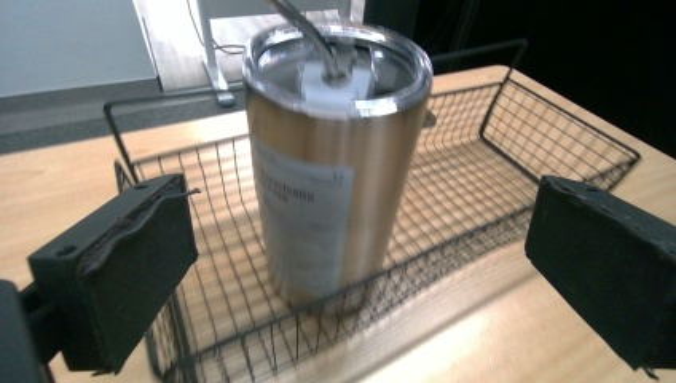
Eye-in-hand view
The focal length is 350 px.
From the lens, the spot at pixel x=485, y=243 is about 12 in away.
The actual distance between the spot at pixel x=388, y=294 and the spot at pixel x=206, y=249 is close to 6 in.
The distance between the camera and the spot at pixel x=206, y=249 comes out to 11 in.
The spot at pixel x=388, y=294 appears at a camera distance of 10 in.
